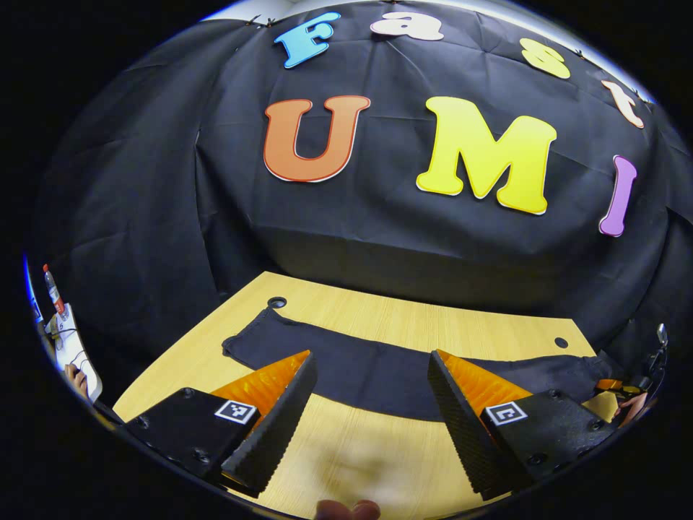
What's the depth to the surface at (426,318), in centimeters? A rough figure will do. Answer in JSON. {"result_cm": 59}
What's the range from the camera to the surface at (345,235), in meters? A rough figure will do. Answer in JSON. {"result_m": 0.62}
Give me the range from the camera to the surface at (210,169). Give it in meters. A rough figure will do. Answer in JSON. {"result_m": 0.63}
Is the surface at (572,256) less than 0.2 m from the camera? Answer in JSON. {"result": false}
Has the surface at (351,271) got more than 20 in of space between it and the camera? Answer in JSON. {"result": true}
